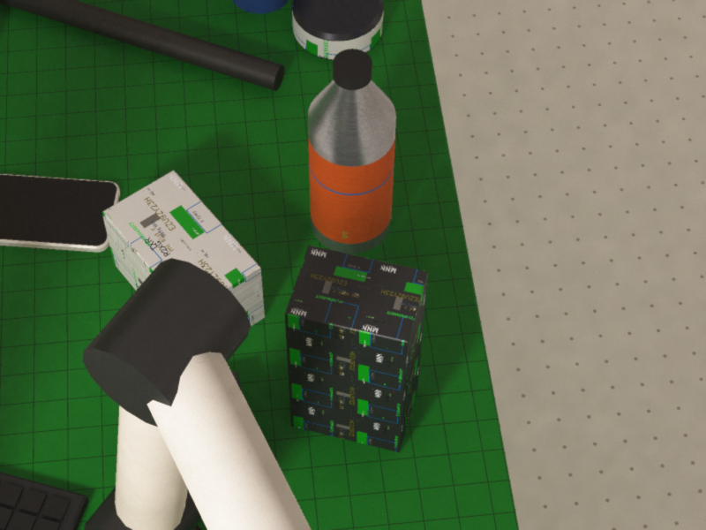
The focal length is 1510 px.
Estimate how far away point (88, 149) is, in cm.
134.4
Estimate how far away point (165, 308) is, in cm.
76.0
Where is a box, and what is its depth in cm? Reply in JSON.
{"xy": [354, 346], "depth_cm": 106.3}
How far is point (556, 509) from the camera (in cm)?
184.5
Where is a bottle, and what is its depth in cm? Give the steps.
Location: (351, 157)
Edge pixels: (309, 151), (394, 151)
Span in pixels = 394 - 309 = 85 px
Physical span ~ 6.7 cm
Distance = focal length * physical span / span in pixels = 1510 * 6.7 / 85 = 119.0 cm
